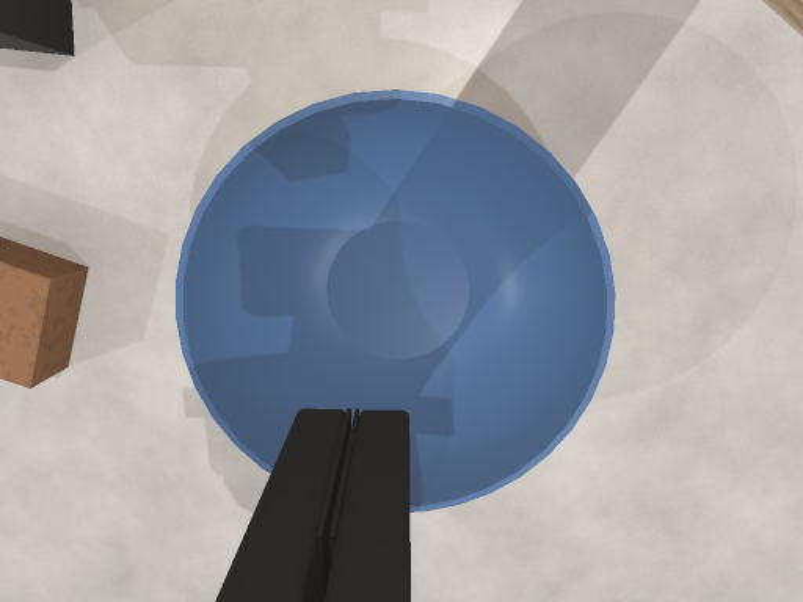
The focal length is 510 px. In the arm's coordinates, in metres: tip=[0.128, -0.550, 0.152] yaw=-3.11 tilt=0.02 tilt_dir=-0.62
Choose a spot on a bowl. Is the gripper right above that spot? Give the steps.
Bowl: at (399, 287)
Spot straight below the gripper: (390, 286)
Offset right in the picture ~ 0.004 m
Offset up in the picture ~ 0.000 m
Picture right, in the arm's axes = (cos(yaw), sin(yaw)) = (cos(-3.11), sin(-3.11)) = (-1.000, -0.032)
Picture up, in the arm's axes = (-sin(yaw), cos(yaw)) = (0.032, -1.000)
Move = offset right * picture right + offset up * picture up = 0.004 * (-1.000, -0.032) + 0.000 * (0.032, -1.000) = (-0.004, 0.000) m
New position = tip + move = (0.128, -0.550) + (-0.004, 0.000) = (0.124, -0.550) m
Length of the move = sqrt((-0.004)**2 + 0.000**2) = 0.004 m
Lined up (within 0.02 m)? 0.004 < 0.02, so yes
